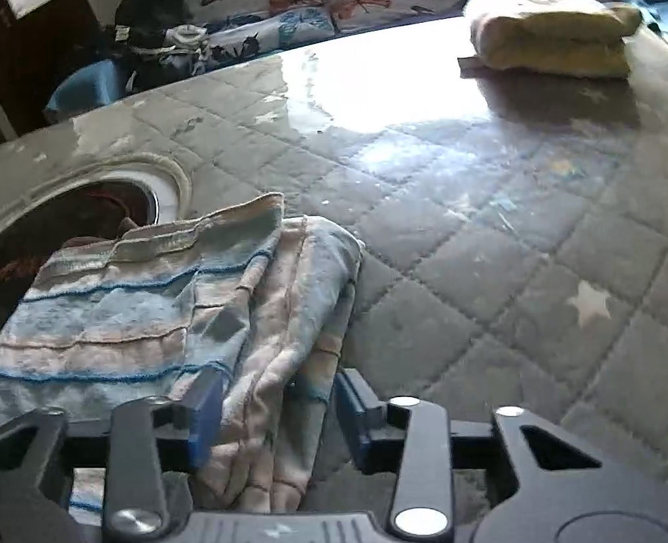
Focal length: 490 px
Depth of the folded yellow blanket at pixel 553,32 from the viewer? [inches] Format: JSON

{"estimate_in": 13.4}

Does the spot at 511,297 sit beyond the 4 in mark from the camera? Format: JSON

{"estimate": true}

I'd like to know the distance between the spot at 511,297 and the spot at 44,15. [inches] Format: JSON

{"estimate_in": 108.5}

